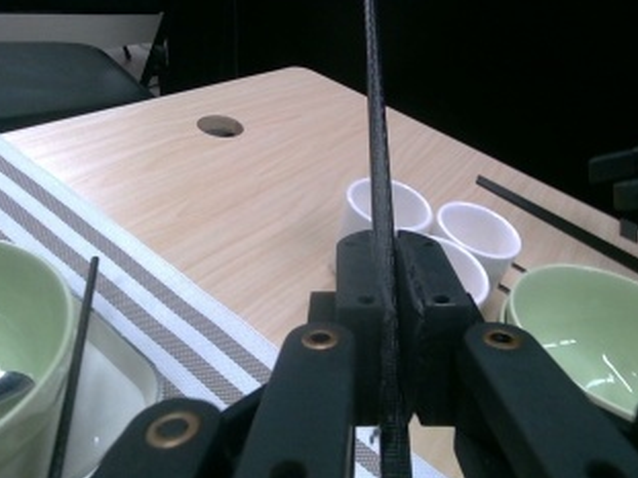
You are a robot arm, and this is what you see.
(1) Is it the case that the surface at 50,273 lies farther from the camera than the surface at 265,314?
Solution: No.
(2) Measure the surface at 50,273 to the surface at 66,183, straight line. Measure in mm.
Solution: 184 mm.
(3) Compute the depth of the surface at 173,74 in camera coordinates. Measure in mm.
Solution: 1491 mm.
